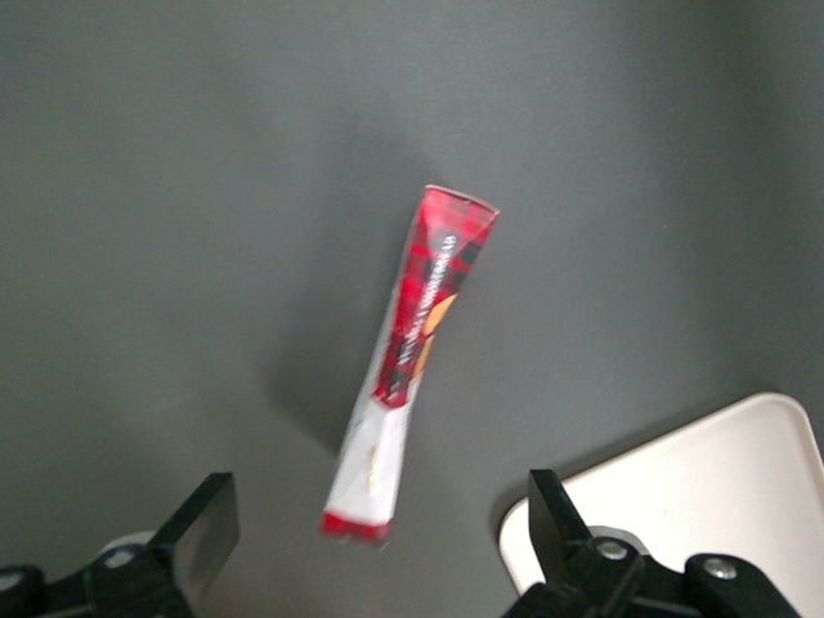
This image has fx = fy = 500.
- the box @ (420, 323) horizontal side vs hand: right
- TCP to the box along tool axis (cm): 10.7
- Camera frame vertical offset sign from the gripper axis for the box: up
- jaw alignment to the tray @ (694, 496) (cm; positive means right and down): [24.4, 13.6]
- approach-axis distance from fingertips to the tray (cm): 22.6
